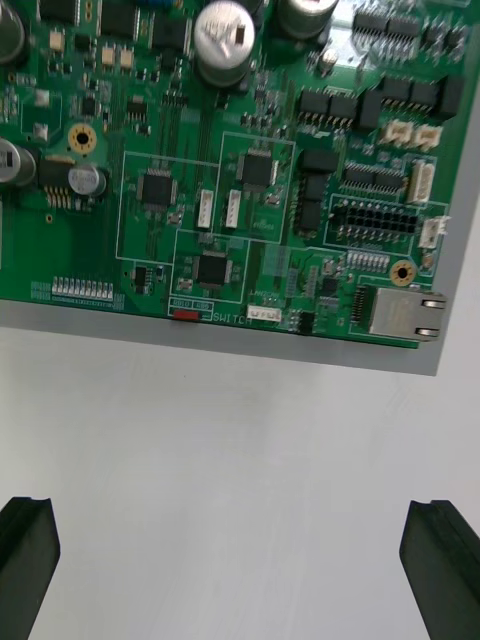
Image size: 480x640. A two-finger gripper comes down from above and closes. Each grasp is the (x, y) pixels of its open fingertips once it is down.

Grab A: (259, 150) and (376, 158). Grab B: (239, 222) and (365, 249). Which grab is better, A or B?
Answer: A

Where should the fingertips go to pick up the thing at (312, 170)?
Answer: [[254, 157], [377, 178]]

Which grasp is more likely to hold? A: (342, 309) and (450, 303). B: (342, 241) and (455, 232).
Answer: A

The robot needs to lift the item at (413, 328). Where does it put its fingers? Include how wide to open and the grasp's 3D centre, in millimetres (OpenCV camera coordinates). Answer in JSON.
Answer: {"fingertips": [[388, 363], [405, 257]], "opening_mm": 40, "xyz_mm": [61, -3, 146]}

